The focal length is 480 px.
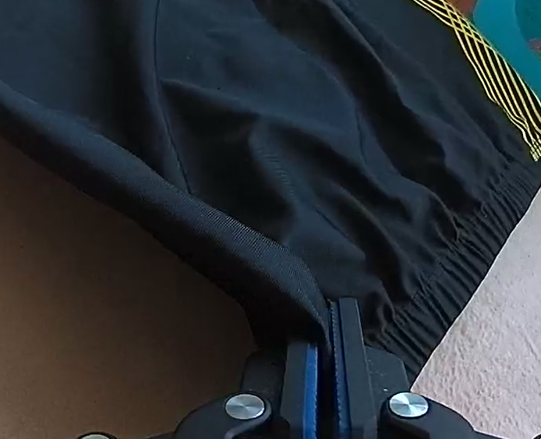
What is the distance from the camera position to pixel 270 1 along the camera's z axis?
26.2cm

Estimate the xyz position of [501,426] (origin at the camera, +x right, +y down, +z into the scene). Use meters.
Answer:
(0.112, 0.106, 0.203)

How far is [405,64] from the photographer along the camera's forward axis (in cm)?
27.6

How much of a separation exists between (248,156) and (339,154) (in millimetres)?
44

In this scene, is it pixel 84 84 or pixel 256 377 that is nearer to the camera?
pixel 256 377

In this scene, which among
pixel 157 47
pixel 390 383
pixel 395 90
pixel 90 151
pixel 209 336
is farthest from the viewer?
pixel 395 90

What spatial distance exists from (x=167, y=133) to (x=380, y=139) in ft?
0.361

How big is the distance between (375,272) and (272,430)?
130mm

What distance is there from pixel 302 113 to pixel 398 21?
169 mm

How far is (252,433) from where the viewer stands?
0.247ft

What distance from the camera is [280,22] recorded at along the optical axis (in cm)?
25.9

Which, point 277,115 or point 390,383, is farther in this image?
point 277,115

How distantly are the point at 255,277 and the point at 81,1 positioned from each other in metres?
0.180

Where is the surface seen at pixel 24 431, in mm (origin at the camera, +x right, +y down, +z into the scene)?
(-80, 69, 129)

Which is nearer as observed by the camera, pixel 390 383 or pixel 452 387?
pixel 390 383

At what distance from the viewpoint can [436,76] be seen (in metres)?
0.307

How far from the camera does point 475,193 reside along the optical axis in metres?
0.243

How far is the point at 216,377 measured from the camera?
164mm

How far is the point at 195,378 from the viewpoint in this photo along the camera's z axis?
0.162 metres

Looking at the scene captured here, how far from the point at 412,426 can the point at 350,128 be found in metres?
0.170

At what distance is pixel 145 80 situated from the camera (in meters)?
0.188

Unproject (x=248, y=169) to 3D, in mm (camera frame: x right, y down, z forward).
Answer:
(-9, -19, 186)

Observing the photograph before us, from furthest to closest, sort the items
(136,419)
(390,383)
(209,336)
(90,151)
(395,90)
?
(395,90) → (209,336) → (136,419) → (90,151) → (390,383)
